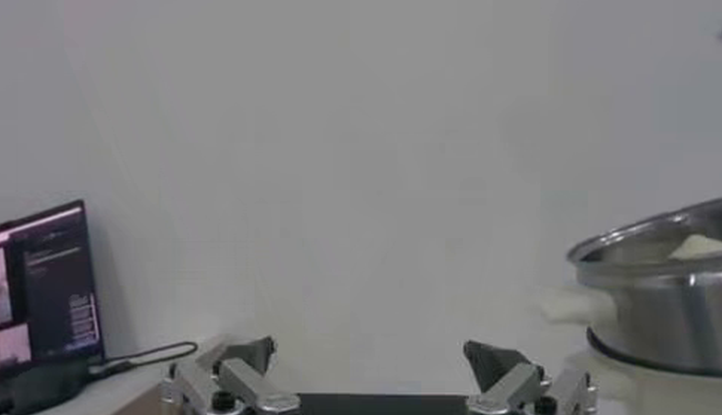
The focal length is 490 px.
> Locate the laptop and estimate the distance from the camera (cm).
(0,295), 77 cm
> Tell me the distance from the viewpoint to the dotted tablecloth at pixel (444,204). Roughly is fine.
I can't tell, because I don't see any dotted tablecloth.
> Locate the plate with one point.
I can't see the plate here.
